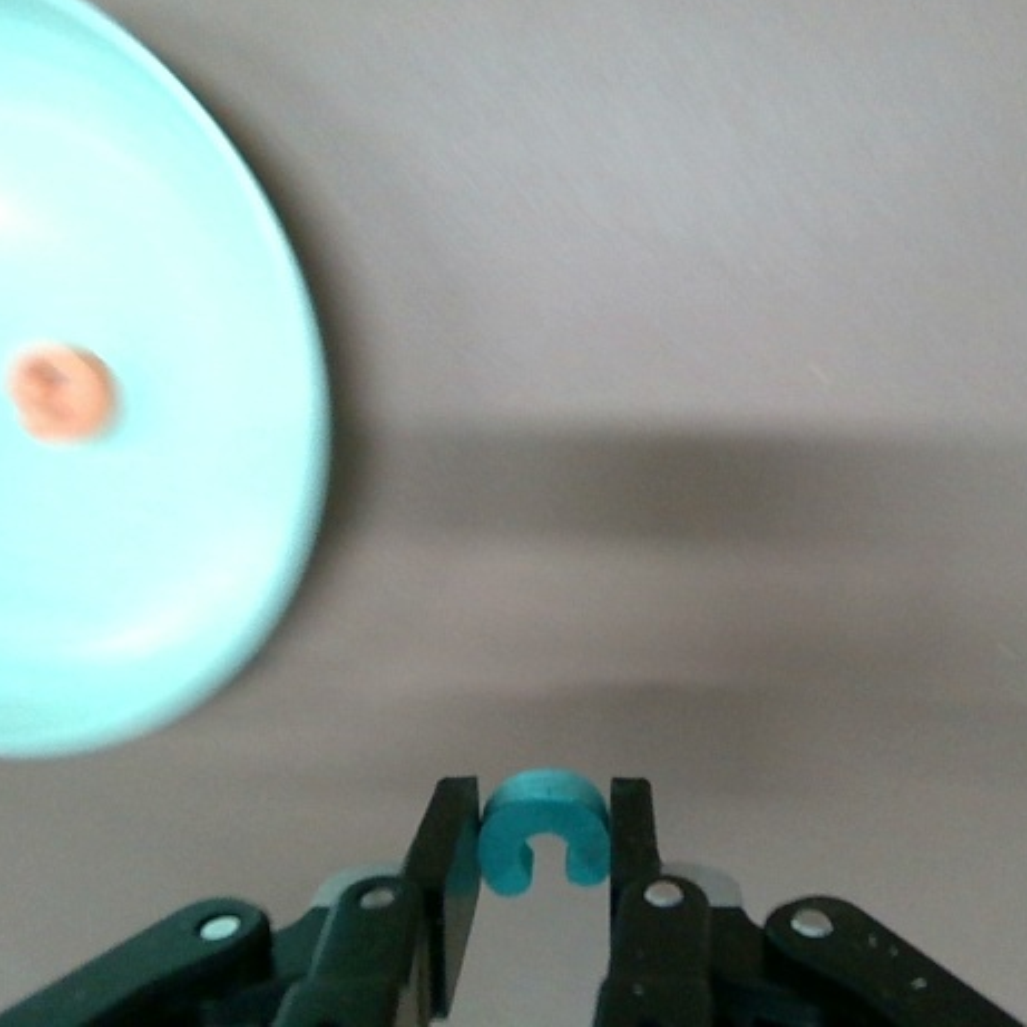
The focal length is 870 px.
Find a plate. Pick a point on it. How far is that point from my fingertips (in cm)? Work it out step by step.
Where the fingertips would meet: at (540, 828), depth ≈ 16.4 cm
Plate: at (70, 591), depth ≈ 23.8 cm
Forward = object depth - fingertip depth = 23.8 - 16.4 = 7.4 cm
Right of the fingertips ≈ -13.5 cm
Down from the fingertips ≈ -3.7 cm
Straight-line distance = √(forward² + right² + down²) = √(7.4² + (-13.5)² + (-3.7)²) = 15.8 cm
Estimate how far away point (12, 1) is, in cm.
19.6
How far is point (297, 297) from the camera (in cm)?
19.7
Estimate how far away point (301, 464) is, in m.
0.208
